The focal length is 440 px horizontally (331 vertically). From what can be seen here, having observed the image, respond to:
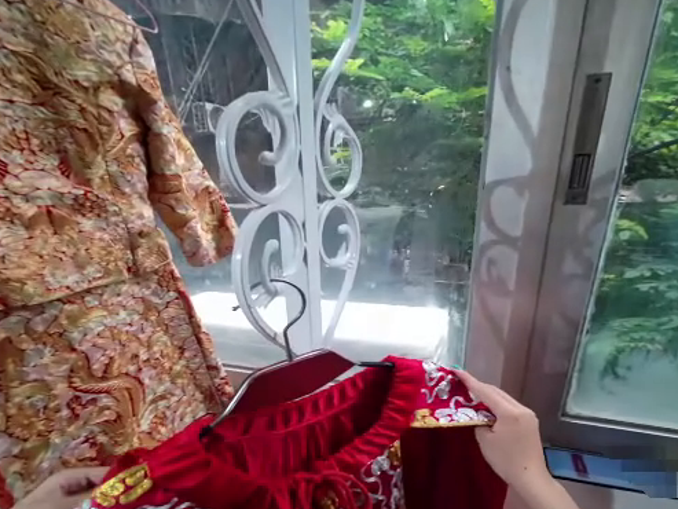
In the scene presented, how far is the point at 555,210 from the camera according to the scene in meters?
0.58

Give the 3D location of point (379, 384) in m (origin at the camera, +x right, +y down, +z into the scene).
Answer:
(0.039, 0.169, 0.413)

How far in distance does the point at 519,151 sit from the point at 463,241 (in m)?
0.16

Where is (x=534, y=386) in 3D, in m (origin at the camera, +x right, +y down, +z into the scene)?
(0.295, 0.268, 0.648)

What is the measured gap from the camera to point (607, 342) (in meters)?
2.05

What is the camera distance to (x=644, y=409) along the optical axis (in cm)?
62.6

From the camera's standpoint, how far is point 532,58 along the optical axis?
21.22 inches

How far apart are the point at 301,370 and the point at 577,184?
455mm

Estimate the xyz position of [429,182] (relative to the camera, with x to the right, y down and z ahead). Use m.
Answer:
(0.597, -0.622, 3.080)

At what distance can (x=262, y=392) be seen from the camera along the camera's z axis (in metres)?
0.32

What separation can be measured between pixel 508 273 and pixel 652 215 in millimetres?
2490

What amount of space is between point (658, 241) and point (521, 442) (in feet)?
8.37

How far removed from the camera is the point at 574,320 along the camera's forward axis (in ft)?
2.01

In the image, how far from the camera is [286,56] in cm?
33.4

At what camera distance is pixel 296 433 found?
369 millimetres

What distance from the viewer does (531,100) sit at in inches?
21.82
